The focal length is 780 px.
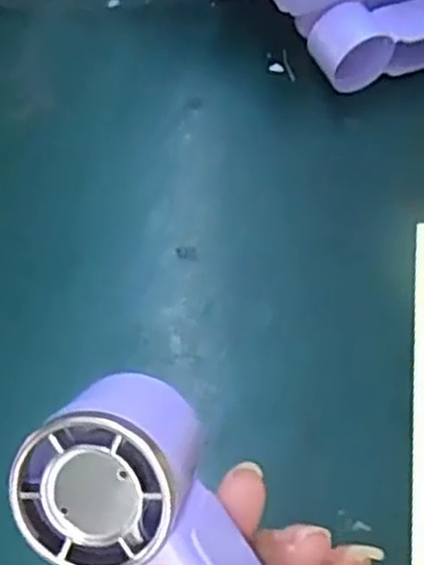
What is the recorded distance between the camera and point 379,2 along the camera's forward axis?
1.465ft

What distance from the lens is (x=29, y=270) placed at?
15.27 inches

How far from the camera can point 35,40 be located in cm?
46.7

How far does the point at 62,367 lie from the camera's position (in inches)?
14.20

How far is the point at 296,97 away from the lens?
17.66 inches

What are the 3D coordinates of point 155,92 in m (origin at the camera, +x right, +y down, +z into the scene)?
(-0.033, -0.110, 0.453)

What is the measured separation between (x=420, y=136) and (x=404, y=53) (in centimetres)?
4.7

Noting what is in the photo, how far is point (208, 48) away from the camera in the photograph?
46.8 centimetres

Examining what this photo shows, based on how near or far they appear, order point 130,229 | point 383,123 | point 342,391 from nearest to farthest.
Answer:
point 342,391 → point 130,229 → point 383,123

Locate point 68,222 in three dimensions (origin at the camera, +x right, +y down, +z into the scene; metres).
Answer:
(-0.075, -0.031, 0.404)

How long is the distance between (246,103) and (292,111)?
0.088ft

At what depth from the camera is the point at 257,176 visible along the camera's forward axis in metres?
0.421

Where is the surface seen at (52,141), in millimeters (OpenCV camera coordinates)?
(-88, -78, 428)

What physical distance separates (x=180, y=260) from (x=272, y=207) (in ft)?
0.197

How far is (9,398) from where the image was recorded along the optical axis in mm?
355

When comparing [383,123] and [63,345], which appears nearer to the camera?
[63,345]

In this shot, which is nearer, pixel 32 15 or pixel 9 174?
pixel 9 174

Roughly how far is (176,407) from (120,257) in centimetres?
19.7

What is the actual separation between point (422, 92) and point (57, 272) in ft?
0.776

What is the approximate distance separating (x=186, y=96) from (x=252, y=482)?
0.286 meters

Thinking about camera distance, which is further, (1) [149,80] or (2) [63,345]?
(1) [149,80]

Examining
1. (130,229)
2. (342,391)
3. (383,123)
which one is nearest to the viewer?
(342,391)

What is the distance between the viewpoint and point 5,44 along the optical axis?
0.463 meters
